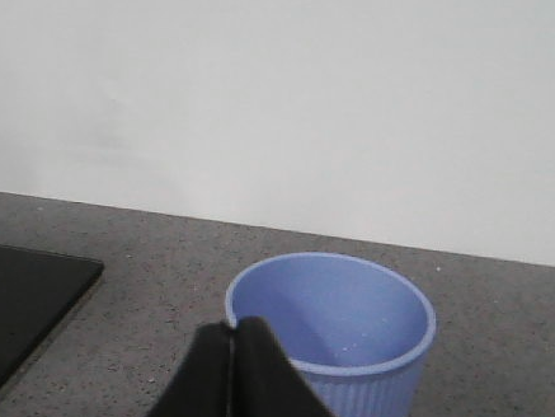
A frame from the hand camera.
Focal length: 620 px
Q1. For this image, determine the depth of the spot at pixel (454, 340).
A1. It's about 16.2 in away.

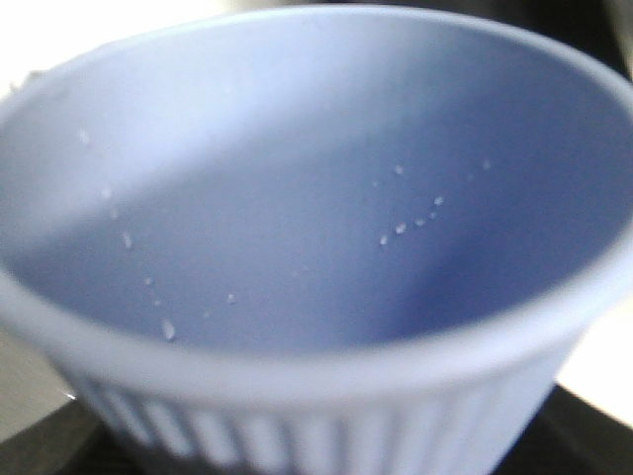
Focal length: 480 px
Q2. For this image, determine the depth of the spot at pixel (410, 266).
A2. It's about 4.9 in away.

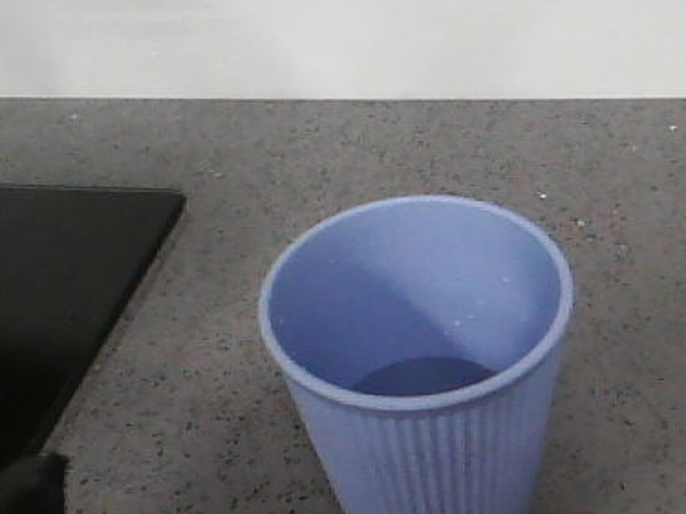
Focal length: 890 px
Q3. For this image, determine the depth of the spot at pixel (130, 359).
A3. It's about 15.1 in away.

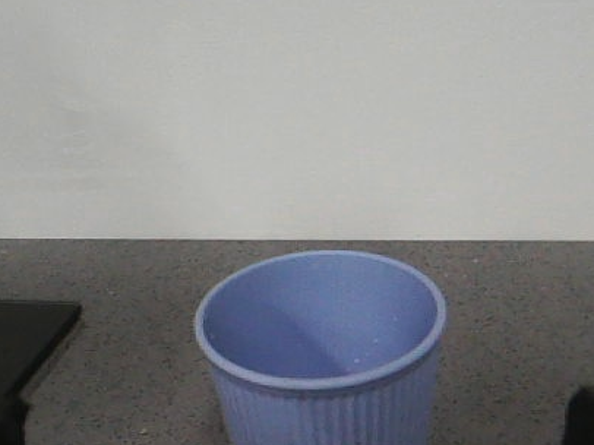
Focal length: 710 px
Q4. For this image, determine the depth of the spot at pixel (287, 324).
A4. It's about 10.6 in away.

